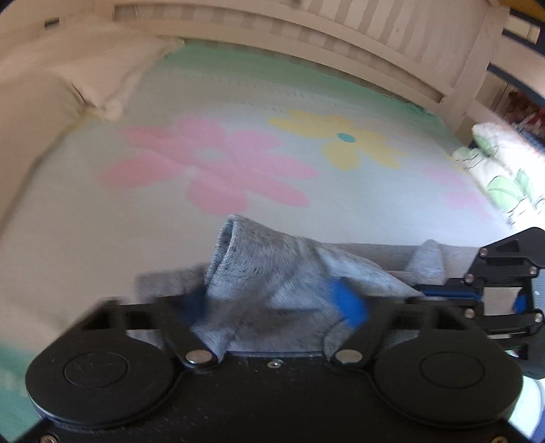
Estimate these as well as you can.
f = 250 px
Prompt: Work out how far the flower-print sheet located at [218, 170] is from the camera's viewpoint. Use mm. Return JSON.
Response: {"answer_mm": 312}

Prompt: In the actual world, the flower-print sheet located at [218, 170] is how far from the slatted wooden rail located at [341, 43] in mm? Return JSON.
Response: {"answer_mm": 952}

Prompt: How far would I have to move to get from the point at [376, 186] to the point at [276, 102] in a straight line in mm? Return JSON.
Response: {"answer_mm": 306}

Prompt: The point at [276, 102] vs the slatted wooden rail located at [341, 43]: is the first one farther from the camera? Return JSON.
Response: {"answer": false}

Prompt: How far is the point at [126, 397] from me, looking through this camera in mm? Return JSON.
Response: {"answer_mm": 38}

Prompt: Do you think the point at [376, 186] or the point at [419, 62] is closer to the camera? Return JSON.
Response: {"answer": "point at [376, 186]"}

